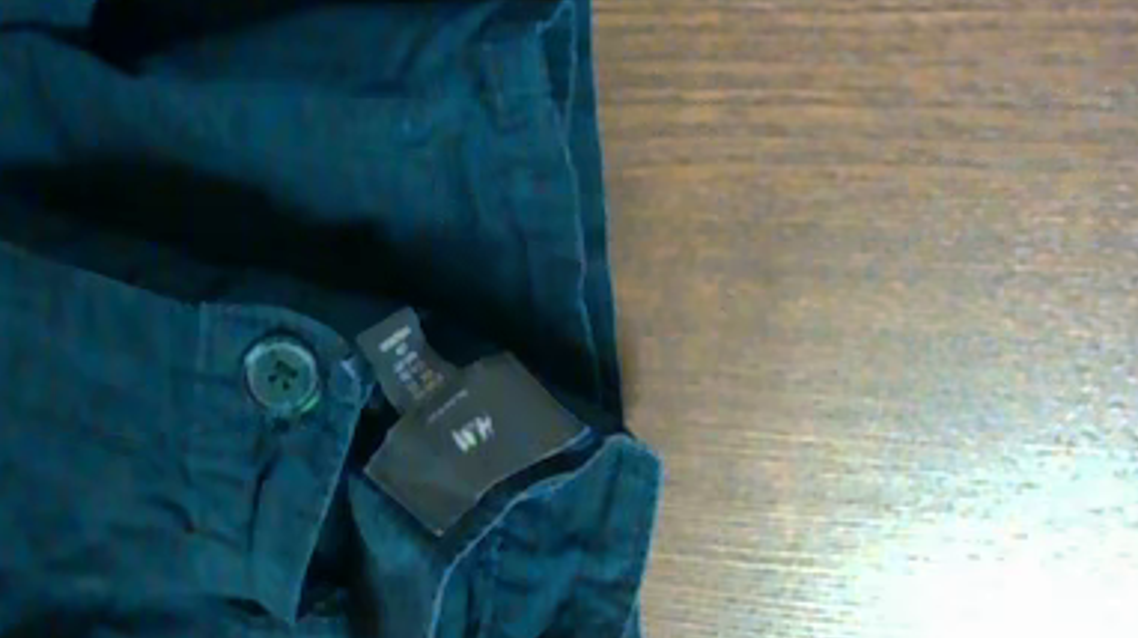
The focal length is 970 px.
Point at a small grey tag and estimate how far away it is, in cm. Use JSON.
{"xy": [490, 427], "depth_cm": 21.3}
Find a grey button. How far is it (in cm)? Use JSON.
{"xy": [278, 362], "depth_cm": 21.7}
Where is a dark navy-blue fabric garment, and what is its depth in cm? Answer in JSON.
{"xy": [207, 132], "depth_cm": 23.7}
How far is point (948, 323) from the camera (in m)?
0.227
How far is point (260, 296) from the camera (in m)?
0.219
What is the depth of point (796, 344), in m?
0.235
